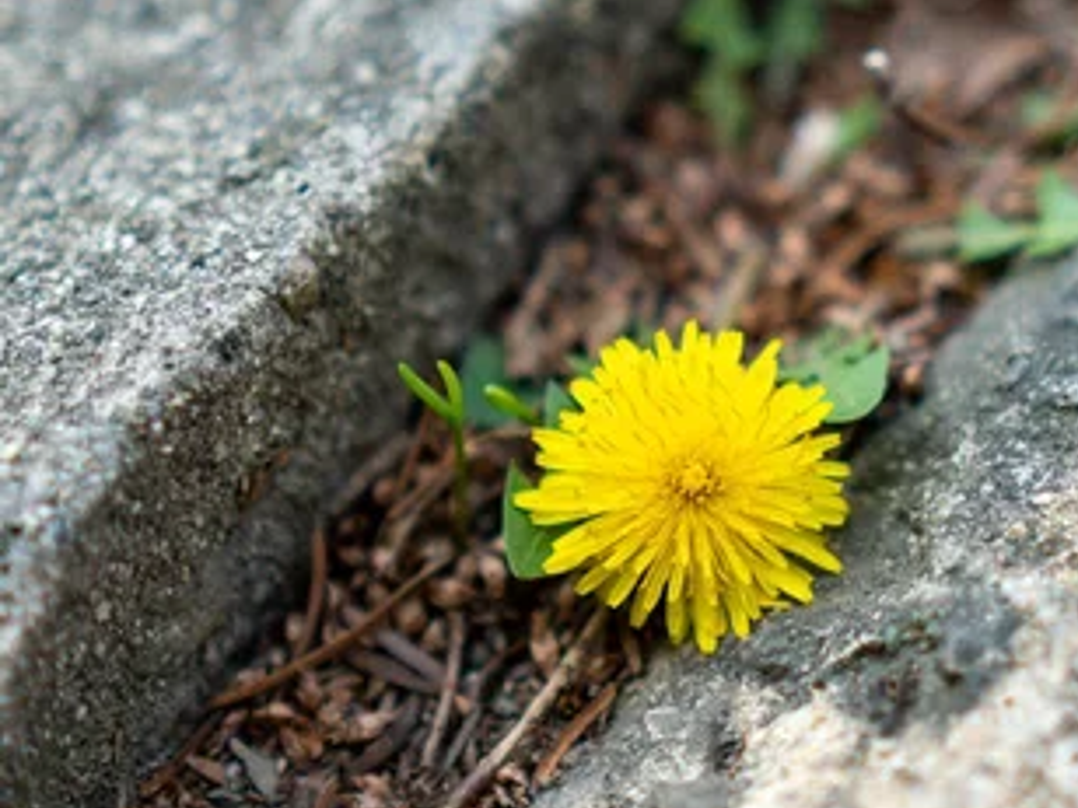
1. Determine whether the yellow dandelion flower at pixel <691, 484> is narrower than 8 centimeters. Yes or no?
Yes
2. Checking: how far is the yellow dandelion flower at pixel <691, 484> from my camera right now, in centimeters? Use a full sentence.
From the viewpoint of this photo, the yellow dandelion flower at pixel <691, 484> is 29.0 centimeters away.
